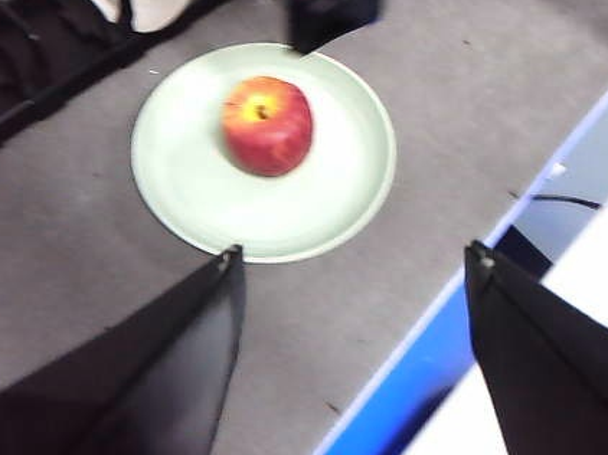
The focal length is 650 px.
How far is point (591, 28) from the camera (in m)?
0.63
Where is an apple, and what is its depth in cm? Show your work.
Position in the image: (267, 121)
Endpoints: (267, 77), (267, 174)
Size in the image = 174 - 77 = 97 px
Real size ≈ 7.5 cm
Distance from the camera = focal length · real size / size in the image = 650 · 7.5 / 97 = 50.3 cm
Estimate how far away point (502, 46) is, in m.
0.61
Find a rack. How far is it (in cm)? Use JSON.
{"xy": [18, 56], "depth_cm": 52.8}
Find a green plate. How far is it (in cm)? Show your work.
Position in the image: (290, 218)
Endpoints: (131, 152), (395, 152)
Size in the image = 395 - 131 = 264 px
Real size ≈ 20.1 cm
Distance from the camera = focal length · real size / size in the image = 650 · 20.1 / 264 = 49.5 cm
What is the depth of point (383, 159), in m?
0.52
